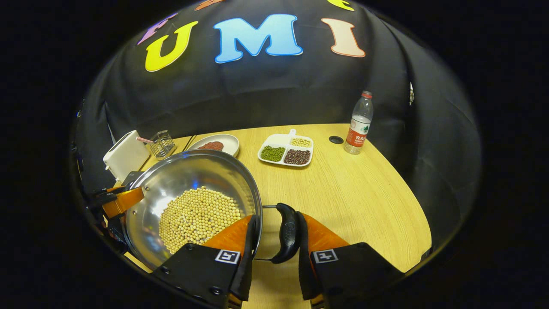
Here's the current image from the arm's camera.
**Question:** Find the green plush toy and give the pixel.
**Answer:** Green plush toy not found

**Question:** Give a pixel on a red label, and its distance along the optical axis in centimetres.
**Answer:** (357, 138), 36.8cm

**Question:** Find the wooden tabletop. Give the pixel, then the depth in centimetres.
**Answer:** (351, 193), 28.6cm

